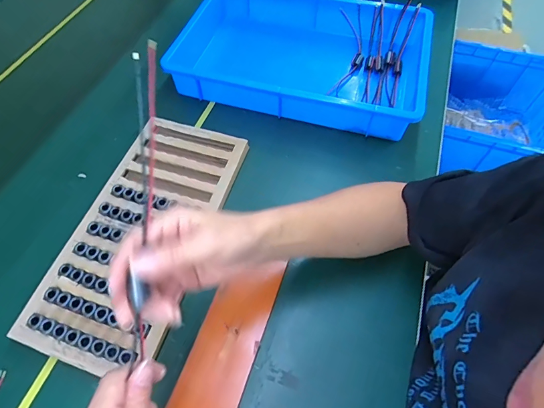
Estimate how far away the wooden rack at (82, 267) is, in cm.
53.0
